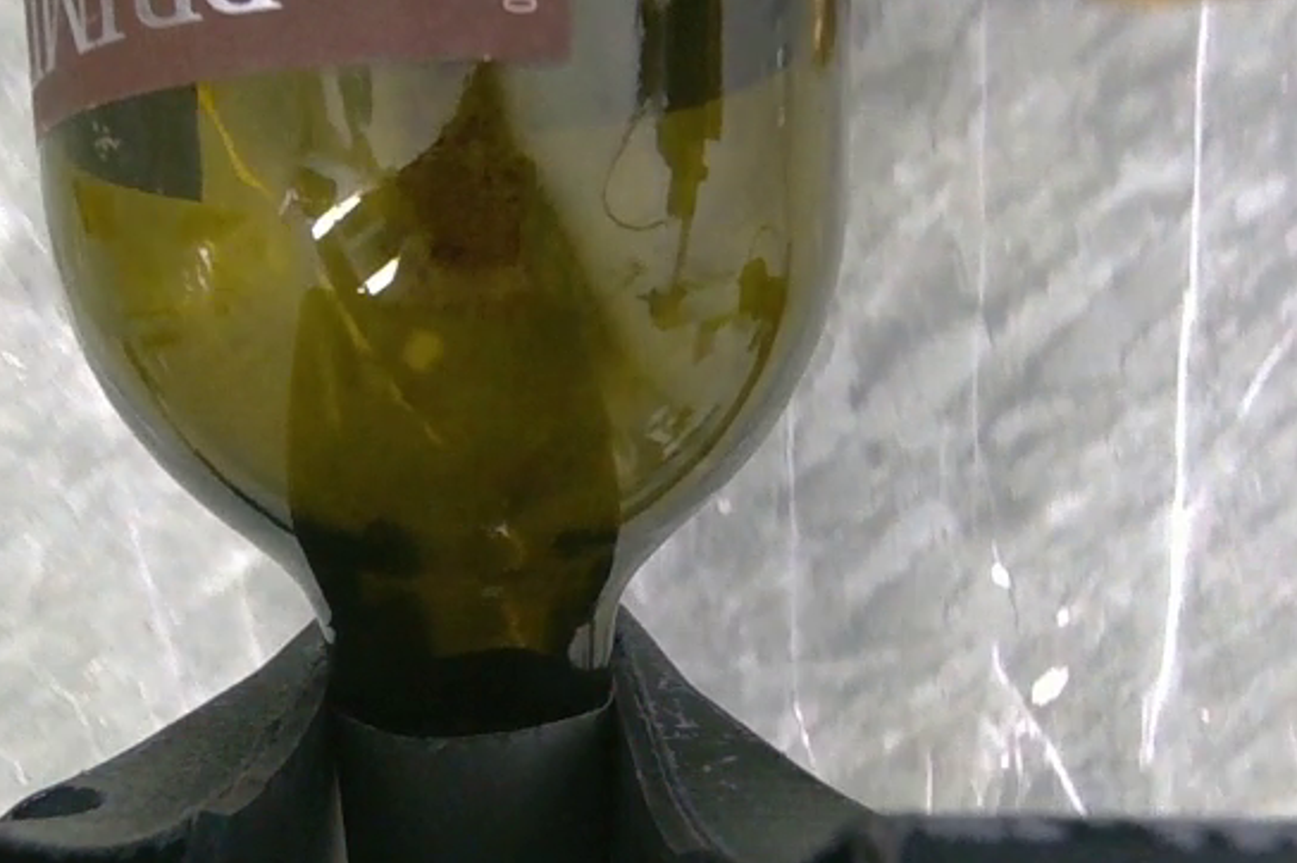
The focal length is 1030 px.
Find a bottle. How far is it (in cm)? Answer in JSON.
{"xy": [444, 144], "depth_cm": 7.4}
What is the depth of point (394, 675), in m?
0.10
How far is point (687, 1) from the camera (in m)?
0.08
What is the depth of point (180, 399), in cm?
8.8
